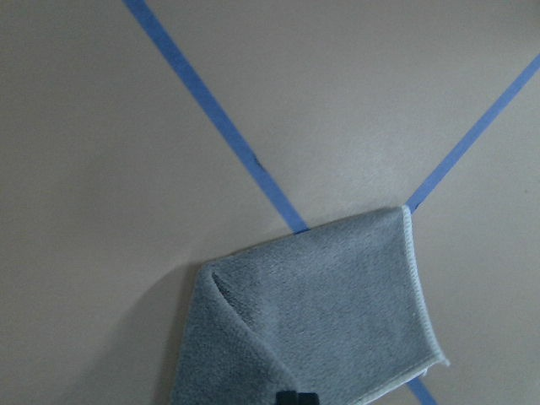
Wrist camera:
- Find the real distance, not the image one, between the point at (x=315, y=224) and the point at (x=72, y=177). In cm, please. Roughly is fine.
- 15 centimeters
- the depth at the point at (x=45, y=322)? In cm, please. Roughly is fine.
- 20 centimeters
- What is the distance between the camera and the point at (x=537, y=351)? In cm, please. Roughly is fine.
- 34 centimeters
